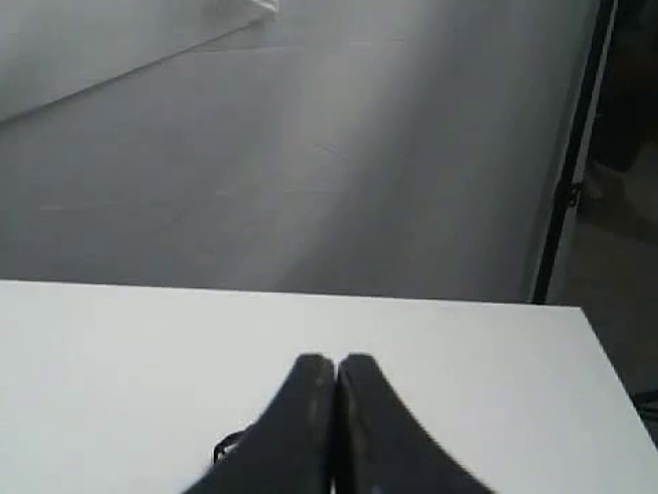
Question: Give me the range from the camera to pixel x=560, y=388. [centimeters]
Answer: 61.8 cm.

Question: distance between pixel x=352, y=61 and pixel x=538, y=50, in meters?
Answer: 0.293 m.

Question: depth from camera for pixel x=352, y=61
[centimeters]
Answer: 105.2 cm.

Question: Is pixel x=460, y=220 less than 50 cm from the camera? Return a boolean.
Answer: False

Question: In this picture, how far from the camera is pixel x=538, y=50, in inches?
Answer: 42.1 in.

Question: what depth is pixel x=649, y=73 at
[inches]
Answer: 107.7 in.

